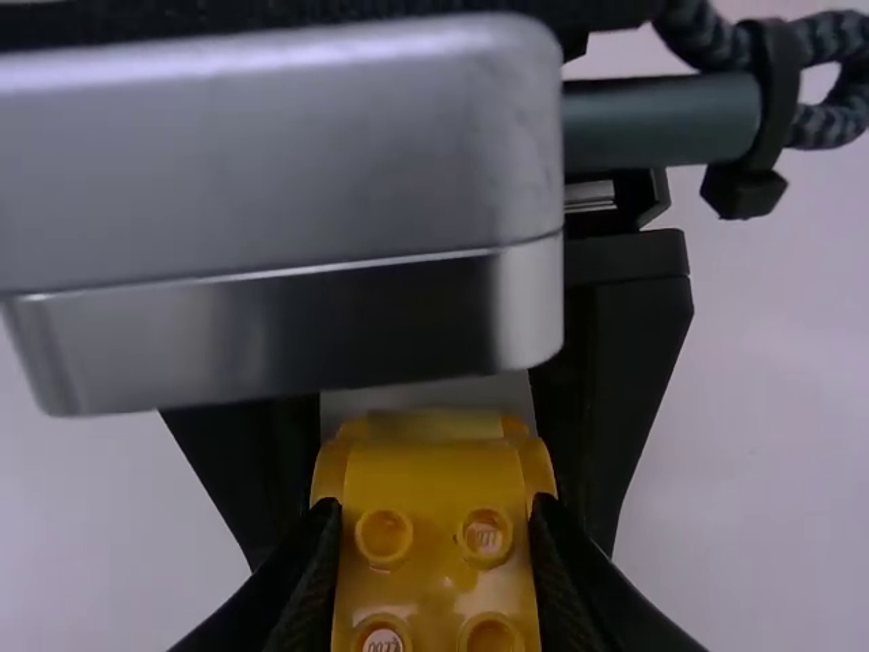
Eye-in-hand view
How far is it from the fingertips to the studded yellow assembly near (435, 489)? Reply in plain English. Distance from the fingertips to the studded yellow assembly near (435, 489): 8 millimeters.
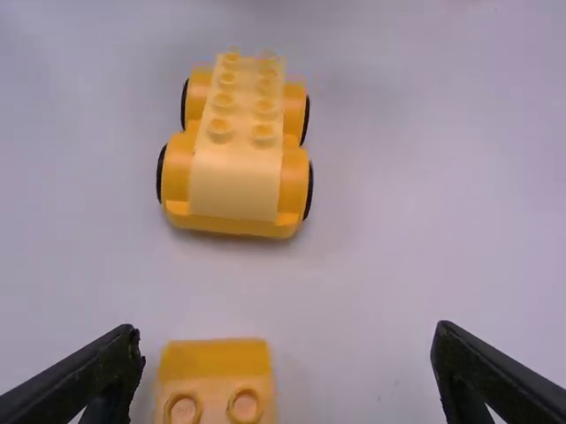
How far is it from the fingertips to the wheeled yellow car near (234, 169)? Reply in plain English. Distance from the fingertips to the wheeled yellow car near (234, 169): 61 millimeters.
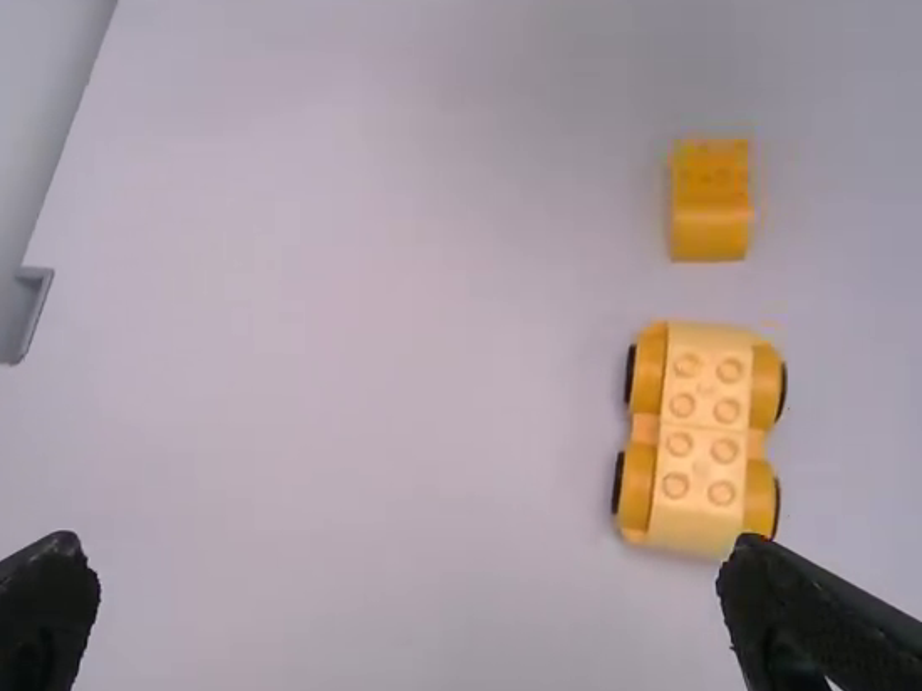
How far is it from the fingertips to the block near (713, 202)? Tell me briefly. Distance from the fingertips to the block near (713, 202): 260 millimeters.
